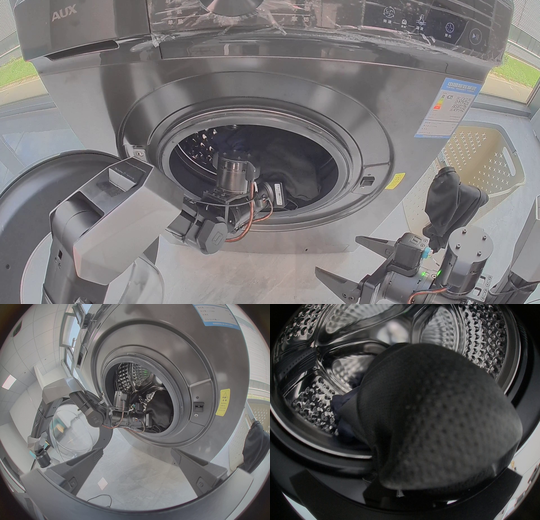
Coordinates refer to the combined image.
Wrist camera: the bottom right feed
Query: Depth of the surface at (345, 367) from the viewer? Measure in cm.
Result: 16.9
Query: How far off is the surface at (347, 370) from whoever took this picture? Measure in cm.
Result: 17.8
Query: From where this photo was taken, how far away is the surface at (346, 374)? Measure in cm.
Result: 18.8
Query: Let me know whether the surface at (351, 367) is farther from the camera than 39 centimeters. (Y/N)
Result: N
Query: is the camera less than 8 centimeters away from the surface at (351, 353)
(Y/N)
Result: N
